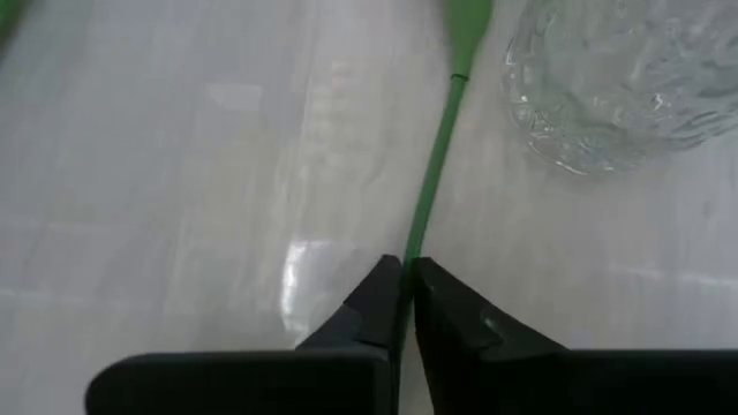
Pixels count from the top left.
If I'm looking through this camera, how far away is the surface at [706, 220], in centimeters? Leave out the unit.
10.7
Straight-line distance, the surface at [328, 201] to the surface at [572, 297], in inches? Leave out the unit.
2.9
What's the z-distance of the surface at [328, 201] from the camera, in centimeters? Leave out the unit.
10.5
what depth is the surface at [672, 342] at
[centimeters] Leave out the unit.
10.2
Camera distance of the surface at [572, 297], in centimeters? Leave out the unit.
10.3
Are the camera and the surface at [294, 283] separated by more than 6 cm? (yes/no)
Yes.
